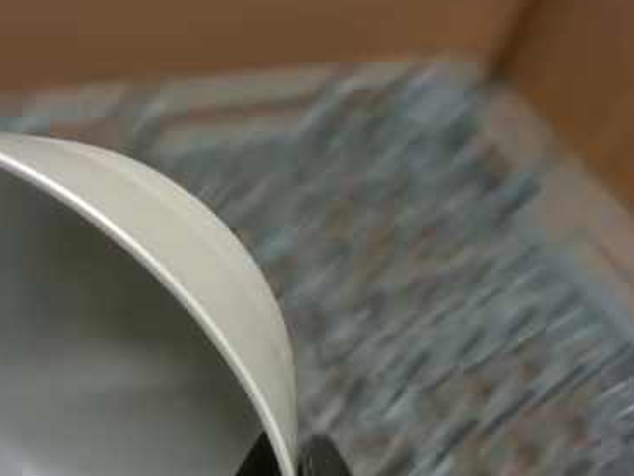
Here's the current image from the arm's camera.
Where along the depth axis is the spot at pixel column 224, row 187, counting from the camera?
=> I'd say 468mm.
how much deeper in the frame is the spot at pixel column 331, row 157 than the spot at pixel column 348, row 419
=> I'd say 136mm.
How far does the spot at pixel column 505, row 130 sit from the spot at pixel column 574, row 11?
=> ~246mm
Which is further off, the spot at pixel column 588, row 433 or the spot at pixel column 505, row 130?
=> It's the spot at pixel column 505, row 130.
